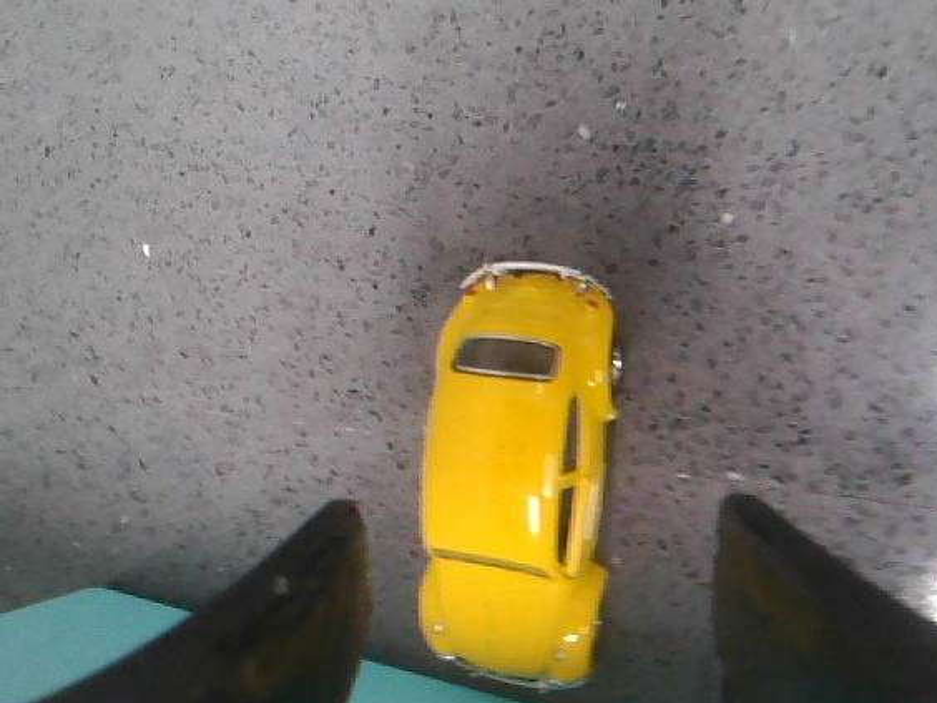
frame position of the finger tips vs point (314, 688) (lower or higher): Higher.
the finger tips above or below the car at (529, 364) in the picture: Below.
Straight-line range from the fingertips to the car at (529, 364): 8 centimeters.
